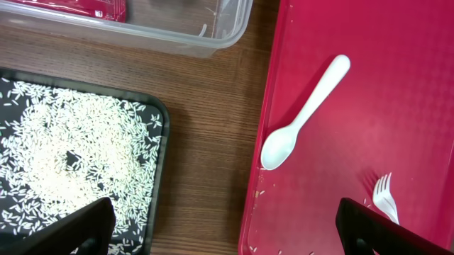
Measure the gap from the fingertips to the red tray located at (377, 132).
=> around 274 millimetres
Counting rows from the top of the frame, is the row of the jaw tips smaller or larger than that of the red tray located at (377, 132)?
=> larger
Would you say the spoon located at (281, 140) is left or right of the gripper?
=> right
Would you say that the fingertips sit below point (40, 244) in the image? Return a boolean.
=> false
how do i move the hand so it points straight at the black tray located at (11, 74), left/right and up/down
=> left by 198 millimetres, then up by 24 millimetres
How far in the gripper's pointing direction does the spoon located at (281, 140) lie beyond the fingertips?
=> around 157 millimetres
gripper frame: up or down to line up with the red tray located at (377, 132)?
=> down
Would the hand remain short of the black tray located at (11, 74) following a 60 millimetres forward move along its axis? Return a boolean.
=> true
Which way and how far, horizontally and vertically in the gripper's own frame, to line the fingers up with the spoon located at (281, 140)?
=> right by 61 millimetres, then down by 55 millimetres
